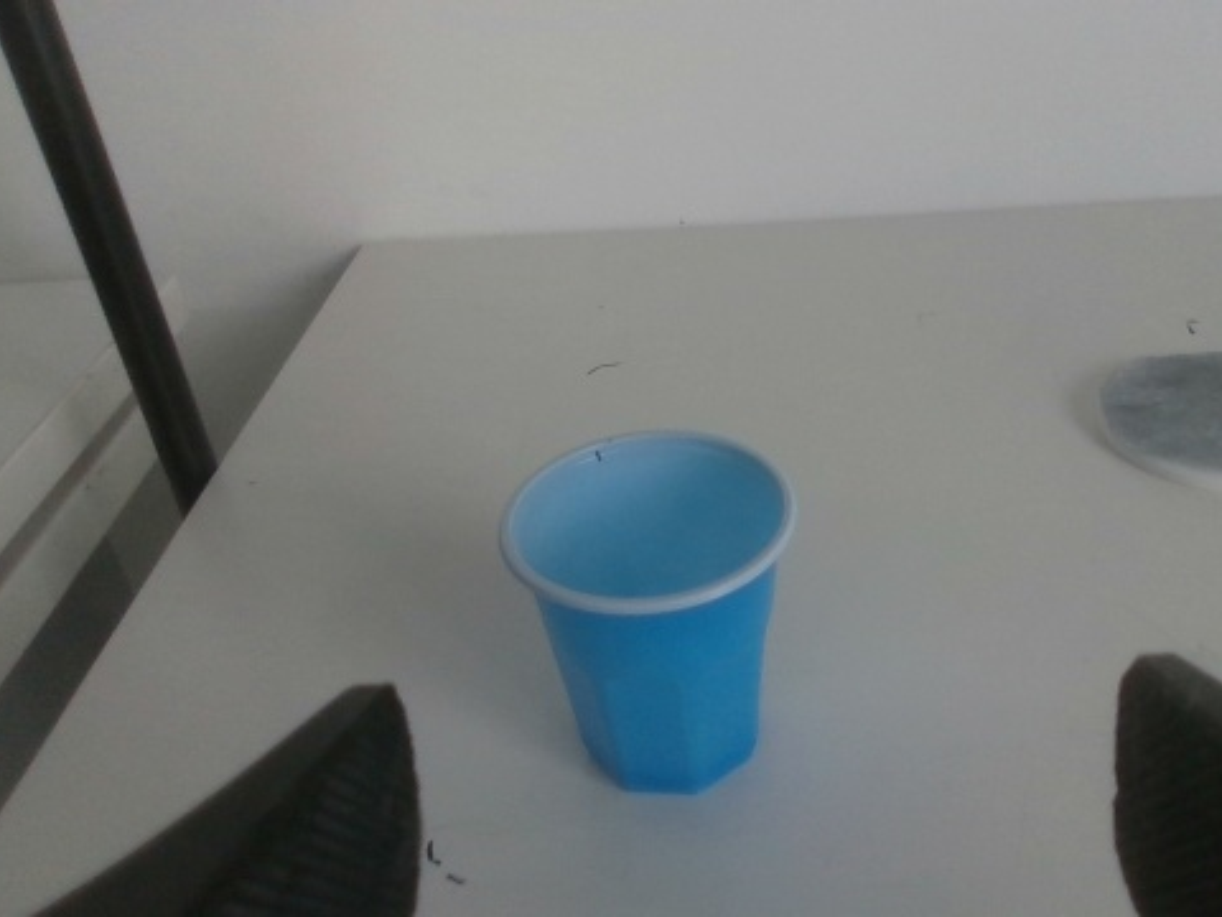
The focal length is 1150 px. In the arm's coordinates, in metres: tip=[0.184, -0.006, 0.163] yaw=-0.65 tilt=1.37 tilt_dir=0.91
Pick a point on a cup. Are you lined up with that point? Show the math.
Cup: at (650, 523)
Where the gripper would land, going straight down: below the picture
Offset right in the picture ≈ -0.028 m
Offset up in the picture ≈ 0.186 m
Picture right, in the arm's axes = (cos(yaw), sin(yaw)) = (cos(-0.65), sin(-0.65)) = (0.796, -0.605)
Picture up, in the arm's axes = (-sin(yaw), cos(yaw)) = (0.605, 0.796)
Move = offset right × picture right + offset up × picture up = -0.028 × (0.796, -0.605) + 0.186 × (0.605, 0.796) = (0.090, 0.165) m
Goal = tip + move = (0.184, -0.006) + (0.090, 0.165) = (0.274, 0.159) m
Length of the move = √(0.090² + 0.165²) = 0.188 m
Lined up (within 0.02 m)? 0.188 ≥ 0.02, so no
